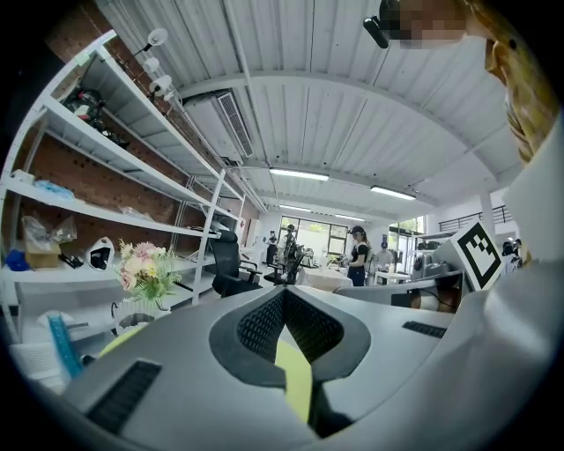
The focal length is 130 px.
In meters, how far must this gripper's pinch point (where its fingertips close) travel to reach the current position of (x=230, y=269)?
1.90

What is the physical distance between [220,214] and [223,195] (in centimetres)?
44.2

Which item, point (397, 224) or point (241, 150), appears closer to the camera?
point (241, 150)

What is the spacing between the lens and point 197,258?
1.86 metres

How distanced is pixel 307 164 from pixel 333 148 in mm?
775

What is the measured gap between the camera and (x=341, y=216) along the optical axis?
520.6cm

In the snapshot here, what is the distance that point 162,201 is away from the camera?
5.129 feet

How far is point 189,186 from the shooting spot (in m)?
1.98

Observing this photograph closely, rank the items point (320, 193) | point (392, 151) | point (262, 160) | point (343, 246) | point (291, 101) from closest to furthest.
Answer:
point (291, 101) < point (392, 151) < point (262, 160) < point (320, 193) < point (343, 246)

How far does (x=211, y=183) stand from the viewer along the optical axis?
7.522 feet

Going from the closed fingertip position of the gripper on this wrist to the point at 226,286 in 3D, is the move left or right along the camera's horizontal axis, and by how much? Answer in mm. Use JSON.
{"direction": "left", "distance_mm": 653}

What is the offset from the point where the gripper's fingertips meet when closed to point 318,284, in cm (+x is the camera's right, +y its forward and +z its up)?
(48.6, 159.6, -80.2)

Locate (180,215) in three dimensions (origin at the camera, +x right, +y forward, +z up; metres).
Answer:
(-1.677, 1.875, 0.124)

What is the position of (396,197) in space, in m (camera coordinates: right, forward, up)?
(3.580, 3.434, 0.796)

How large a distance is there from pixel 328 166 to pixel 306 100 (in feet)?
5.42

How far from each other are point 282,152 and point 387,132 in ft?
6.76

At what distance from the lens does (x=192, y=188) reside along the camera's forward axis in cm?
210.7

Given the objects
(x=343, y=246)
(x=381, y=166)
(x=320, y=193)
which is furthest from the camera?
(x=343, y=246)

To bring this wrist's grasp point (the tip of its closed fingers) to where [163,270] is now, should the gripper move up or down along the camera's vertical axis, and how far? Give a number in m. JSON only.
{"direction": "down", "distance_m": 0.062}

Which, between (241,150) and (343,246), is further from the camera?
(343,246)

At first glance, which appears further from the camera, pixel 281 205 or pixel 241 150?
pixel 281 205

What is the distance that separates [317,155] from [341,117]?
1.02 metres

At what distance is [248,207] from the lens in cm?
519.2

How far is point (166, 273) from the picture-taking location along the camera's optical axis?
0.834 feet

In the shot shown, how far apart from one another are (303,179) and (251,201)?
2.30 meters

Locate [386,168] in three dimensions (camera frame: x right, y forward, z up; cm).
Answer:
(235.0, 245.5, 123.2)

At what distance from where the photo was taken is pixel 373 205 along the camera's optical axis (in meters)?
4.46
